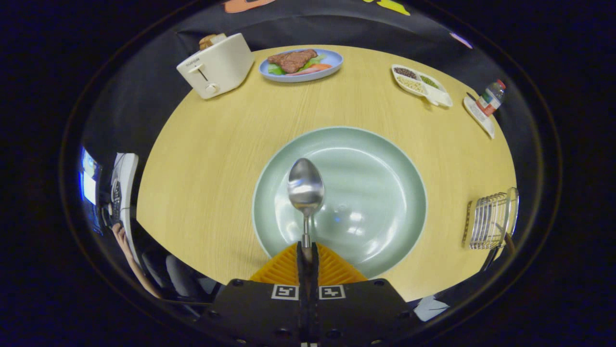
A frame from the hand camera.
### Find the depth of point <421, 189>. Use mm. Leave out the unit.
155

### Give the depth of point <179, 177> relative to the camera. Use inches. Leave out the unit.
8.7

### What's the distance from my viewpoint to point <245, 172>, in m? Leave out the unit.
0.212

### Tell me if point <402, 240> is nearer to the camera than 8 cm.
no

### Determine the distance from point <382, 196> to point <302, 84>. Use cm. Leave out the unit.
28.9

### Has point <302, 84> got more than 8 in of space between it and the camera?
yes

